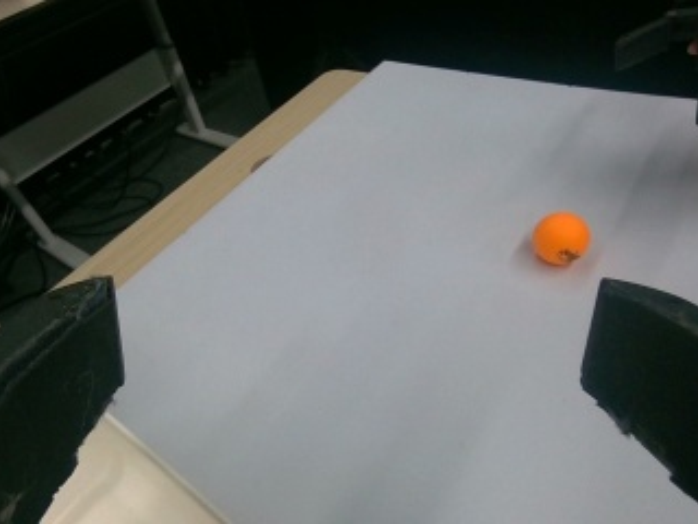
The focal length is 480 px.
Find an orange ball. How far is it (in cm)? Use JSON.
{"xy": [561, 236], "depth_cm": 35.3}
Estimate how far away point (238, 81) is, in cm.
232.7
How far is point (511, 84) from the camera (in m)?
0.577
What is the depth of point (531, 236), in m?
0.408
